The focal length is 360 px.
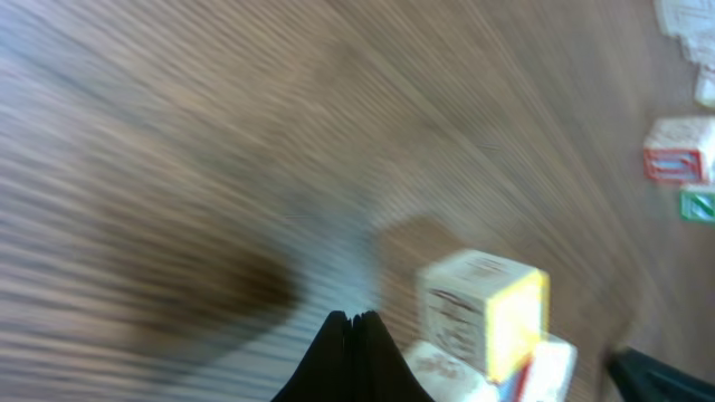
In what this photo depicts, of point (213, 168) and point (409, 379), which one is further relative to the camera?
point (213, 168)

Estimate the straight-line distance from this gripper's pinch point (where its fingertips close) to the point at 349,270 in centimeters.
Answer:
2.2

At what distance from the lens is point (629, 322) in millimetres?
270

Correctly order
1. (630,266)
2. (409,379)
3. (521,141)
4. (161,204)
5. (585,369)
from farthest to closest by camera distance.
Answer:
1. (630,266)
2. (585,369)
3. (521,141)
4. (161,204)
5. (409,379)

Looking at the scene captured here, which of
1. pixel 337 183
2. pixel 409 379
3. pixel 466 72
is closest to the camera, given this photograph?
pixel 409 379

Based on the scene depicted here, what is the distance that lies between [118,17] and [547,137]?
6.58 inches

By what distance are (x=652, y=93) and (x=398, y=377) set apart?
27.4 cm

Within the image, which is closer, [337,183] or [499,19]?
[337,183]

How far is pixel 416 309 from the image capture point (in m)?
0.132

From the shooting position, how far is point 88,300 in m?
0.075

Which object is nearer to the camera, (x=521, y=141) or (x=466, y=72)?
(x=466, y=72)

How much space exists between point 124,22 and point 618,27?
231 millimetres

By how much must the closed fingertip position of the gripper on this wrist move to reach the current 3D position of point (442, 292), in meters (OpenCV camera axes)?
(0.029, -0.004, 0.024)

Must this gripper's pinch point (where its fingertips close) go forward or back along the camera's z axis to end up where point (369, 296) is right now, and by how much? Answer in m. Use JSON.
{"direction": "forward", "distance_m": 0.023}

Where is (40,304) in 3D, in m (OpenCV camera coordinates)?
(-0.063, 0.020, 0.071)

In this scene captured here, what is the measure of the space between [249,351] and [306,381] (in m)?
0.044

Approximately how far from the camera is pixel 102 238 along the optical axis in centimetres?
7.5

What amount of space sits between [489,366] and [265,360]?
0.222ft

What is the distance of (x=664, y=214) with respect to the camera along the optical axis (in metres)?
0.280

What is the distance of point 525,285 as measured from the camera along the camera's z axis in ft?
0.380

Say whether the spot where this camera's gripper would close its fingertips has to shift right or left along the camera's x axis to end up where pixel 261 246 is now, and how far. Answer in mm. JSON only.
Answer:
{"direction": "left", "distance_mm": 24}

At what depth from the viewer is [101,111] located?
0.236 ft

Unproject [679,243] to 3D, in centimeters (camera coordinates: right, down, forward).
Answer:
(28.4, 3.7, 31.5)

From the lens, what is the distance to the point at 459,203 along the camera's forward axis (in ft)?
0.453

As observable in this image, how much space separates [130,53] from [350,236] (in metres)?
0.071

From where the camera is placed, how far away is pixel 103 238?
2.96 inches

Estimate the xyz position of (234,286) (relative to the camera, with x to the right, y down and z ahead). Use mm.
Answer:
(-32, 22, 93)
